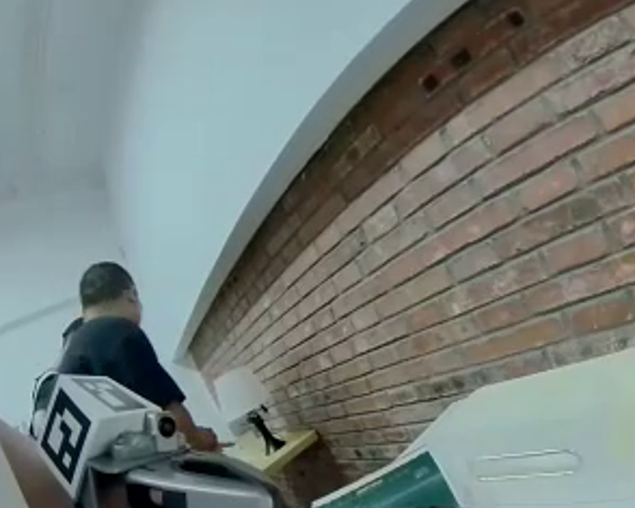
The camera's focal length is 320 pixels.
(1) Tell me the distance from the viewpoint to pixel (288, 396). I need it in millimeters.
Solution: 1304
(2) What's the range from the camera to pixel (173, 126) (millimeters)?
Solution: 1313
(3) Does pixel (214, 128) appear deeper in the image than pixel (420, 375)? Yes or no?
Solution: yes
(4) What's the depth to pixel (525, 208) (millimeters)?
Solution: 490
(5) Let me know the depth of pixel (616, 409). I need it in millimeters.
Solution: 160
